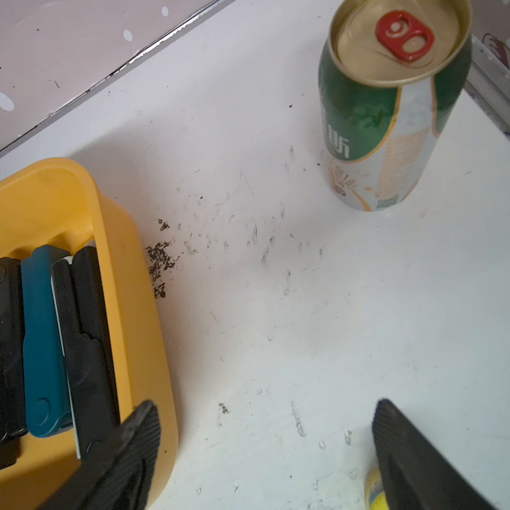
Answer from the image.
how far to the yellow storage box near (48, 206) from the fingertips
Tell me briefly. About 245 mm.
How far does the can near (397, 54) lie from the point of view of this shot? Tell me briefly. Maybe 115 mm.
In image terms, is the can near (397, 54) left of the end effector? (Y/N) N
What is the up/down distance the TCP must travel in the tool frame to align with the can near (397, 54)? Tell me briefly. Approximately 103 mm up.
